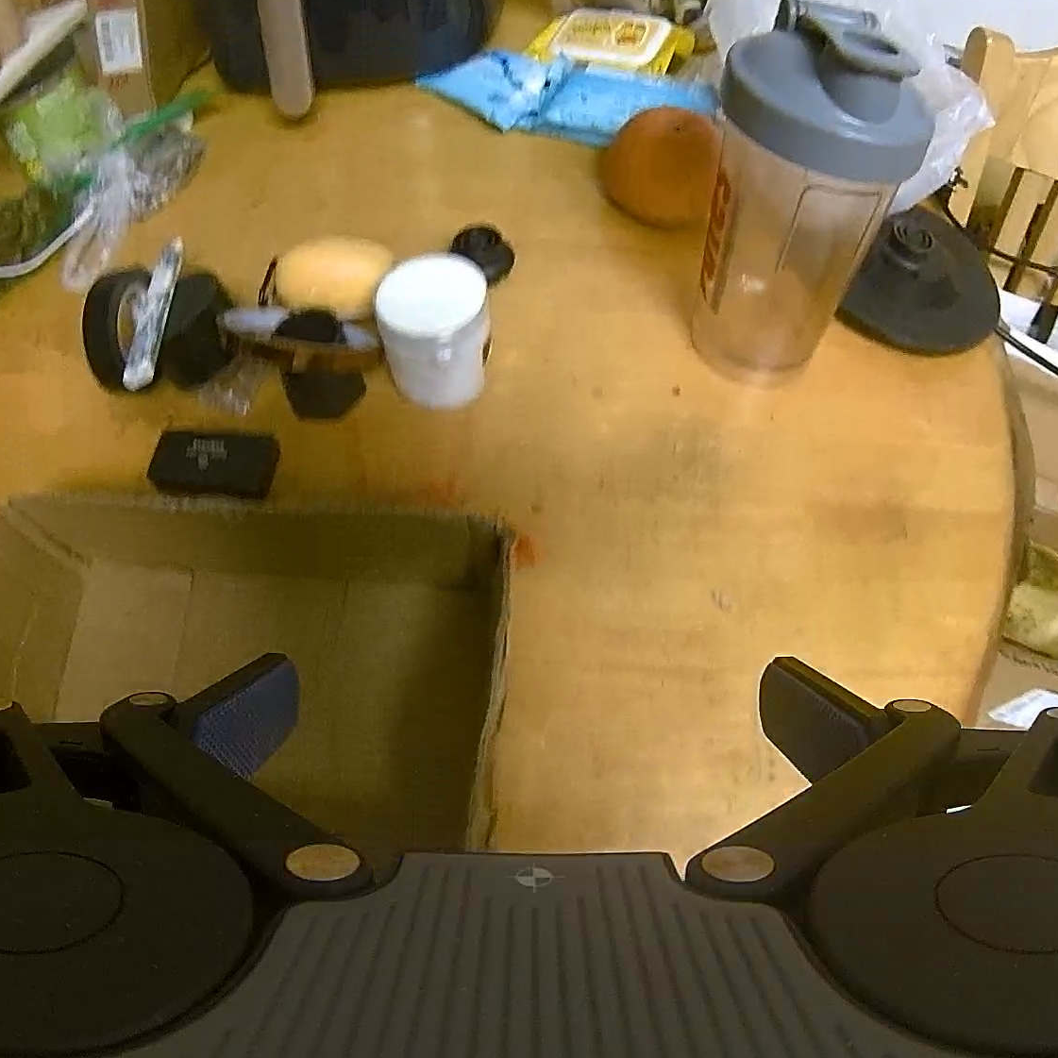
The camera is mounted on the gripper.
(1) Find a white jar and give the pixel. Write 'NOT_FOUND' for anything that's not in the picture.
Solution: column 436, row 335
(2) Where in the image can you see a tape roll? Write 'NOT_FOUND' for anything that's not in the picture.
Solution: column 115, row 332
